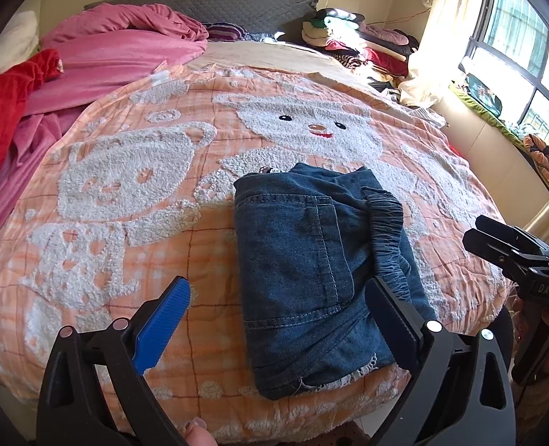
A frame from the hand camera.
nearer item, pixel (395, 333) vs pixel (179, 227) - Pixel (395, 333).
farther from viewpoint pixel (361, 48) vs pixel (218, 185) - Pixel (361, 48).
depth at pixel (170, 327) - 0.084m.
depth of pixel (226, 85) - 0.429m.
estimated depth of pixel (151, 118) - 0.346m.
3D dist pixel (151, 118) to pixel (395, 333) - 0.467m.
